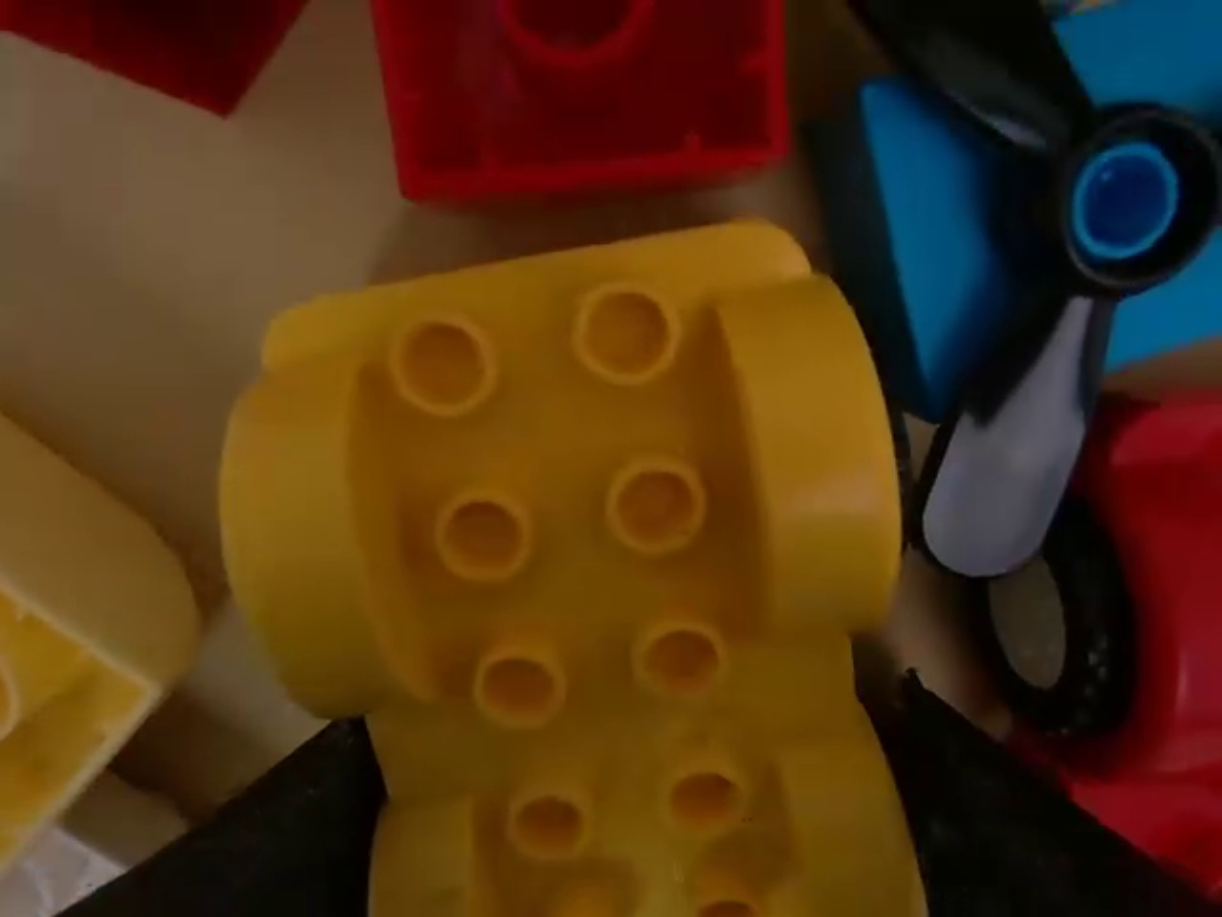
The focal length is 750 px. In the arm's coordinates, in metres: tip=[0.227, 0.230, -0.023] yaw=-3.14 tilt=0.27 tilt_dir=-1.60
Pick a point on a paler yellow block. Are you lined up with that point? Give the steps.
Paler yellow block: at (67, 631)
Spot straight below the gripper: (631, 736)
Gap right in the image ≈ -0.057 m
Gap up in the image ≈ 0.021 m
Image right, in the arm's axes = (cos(yaw), sin(yaw)) = (cos(-3.14), sin(-3.14)) = (-1.000, -0.002)
Image up, in the arm's axes = (-sin(yaw), cos(yaw)) = (0.002, -1.000)
Move = gap right · image right + gap up · image up = -0.057 · (-1.000, -0.002) + 0.021 · (0.002, -1.000) = (0.057, -0.021) m
Goal = tip + move = (0.227, 0.230) + (0.057, -0.021) = (0.284, 0.209) m
Distance to move = √(0.057² + (-0.021)²) = 0.061 m
Lined up (within 0.02 m)? 0.061 ≥ 0.02, so no
